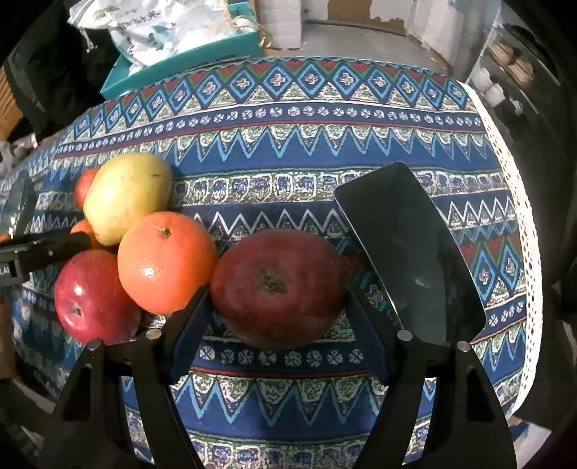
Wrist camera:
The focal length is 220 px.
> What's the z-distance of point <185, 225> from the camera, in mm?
119 millimeters.
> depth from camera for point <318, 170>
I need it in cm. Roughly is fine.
17 centimeters.
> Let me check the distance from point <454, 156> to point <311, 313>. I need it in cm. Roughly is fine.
20 centimeters.
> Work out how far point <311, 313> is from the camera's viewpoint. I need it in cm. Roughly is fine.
9 centimeters.
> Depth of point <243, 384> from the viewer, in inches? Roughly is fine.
5 inches.
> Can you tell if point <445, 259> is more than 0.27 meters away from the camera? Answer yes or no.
No.
